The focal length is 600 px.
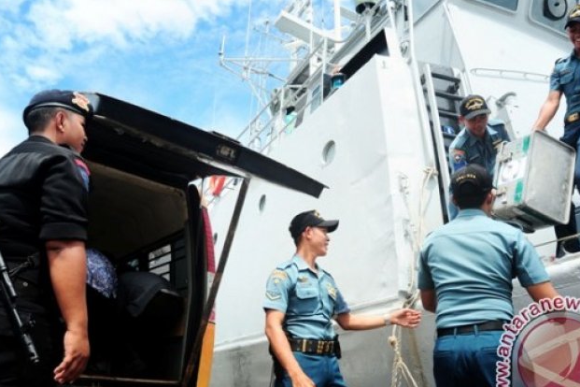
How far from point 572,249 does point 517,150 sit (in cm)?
65

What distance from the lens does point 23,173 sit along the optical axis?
192 cm

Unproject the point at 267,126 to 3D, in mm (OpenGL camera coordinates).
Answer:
(-286, 850, -7663)

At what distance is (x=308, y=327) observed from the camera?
300cm

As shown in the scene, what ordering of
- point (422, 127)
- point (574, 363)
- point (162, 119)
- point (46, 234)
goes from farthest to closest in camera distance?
point (422, 127) → point (162, 119) → point (574, 363) → point (46, 234)

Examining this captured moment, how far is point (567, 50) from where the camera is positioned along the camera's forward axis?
6839 millimetres

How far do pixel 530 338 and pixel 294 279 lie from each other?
4.16 ft

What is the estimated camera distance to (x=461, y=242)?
2409 millimetres

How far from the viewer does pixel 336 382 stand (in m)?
2.96

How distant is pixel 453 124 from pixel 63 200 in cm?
375

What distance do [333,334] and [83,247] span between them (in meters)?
1.61

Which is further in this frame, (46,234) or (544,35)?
(544,35)

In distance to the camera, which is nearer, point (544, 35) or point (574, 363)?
point (574, 363)

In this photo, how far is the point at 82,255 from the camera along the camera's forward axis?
188 cm

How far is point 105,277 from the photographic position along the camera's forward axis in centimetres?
330

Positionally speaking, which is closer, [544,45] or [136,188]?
[136,188]

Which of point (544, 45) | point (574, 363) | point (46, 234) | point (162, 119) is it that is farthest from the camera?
point (544, 45)

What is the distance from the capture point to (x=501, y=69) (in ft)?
19.0

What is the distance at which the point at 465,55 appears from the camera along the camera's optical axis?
5.79 meters

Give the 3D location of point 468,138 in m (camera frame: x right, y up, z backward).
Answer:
(1.22, 0.37, -4.12)

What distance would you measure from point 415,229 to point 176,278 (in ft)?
5.31

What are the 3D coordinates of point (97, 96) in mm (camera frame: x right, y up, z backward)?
(-906, 455, -2830)

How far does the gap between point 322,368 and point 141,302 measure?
43.4 inches
